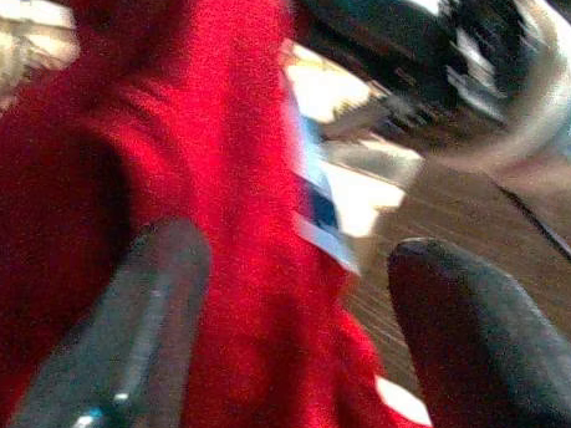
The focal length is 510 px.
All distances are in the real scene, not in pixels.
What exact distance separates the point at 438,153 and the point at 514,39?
0.04m

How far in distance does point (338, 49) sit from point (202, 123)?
6.5 cm

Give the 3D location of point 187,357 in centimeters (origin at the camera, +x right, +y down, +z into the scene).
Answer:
(-1.6, 2.3, 8.0)

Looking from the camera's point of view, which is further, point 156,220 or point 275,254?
point 275,254

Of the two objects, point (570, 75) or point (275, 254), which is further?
point (570, 75)

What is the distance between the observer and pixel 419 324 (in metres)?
0.09

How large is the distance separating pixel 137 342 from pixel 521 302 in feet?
0.17

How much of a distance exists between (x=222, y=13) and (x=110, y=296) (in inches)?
3.10

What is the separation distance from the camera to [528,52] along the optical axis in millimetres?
170

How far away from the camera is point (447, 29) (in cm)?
15.4

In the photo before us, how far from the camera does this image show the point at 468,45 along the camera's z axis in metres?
0.16

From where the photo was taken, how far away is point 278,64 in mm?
129

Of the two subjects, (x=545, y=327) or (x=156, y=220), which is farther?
(x=156, y=220)

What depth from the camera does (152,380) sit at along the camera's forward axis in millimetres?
62

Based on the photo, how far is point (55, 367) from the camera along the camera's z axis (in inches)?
2.31

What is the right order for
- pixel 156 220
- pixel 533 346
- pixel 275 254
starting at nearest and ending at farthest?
pixel 533 346, pixel 156 220, pixel 275 254

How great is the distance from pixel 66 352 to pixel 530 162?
7.37 inches

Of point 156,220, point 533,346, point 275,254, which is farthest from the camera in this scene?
point 275,254

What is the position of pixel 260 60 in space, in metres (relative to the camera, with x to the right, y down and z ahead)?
(-0.006, -0.038, 0.125)

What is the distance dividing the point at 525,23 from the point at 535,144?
0.04 meters

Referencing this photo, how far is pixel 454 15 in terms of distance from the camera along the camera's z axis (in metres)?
0.16

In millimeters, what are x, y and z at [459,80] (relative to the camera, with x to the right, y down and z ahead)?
(54, -41, 159)

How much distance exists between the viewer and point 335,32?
15.1 centimetres
